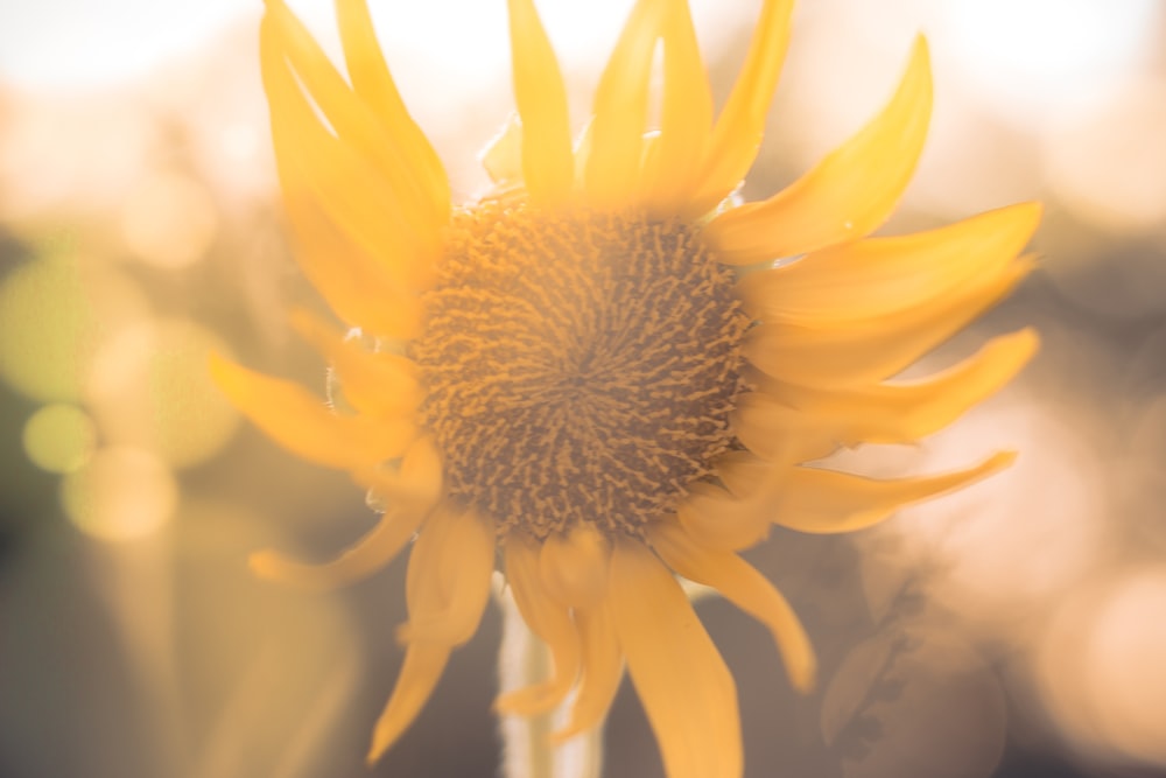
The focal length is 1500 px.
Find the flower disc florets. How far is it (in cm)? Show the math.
Location: (578, 365)
Endpoints: (574, 211), (581, 521)
Size in the image = sqrt((581 - 574)^2 + (521 - 211)^2) = 310 px
Actual size ≈ 7.5 cm
Distance = focal length * actual size / size in the image = 1500 * 7.5 / 310 = 36.3 cm
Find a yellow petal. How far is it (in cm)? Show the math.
Location: (889, 271)
Endpoints: (746, 306), (1035, 229)
Size in the image = sqrt((1035 - 746)^2 + (306 - 229)^2) = 299 px
Actual size ≈ 7.3 cm
Distance = focal length * actual size / size in the image = 1500 * 7.3 / 299 = 36.6 cm
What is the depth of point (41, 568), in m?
0.54
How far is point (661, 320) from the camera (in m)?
0.38
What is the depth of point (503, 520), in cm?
36.7
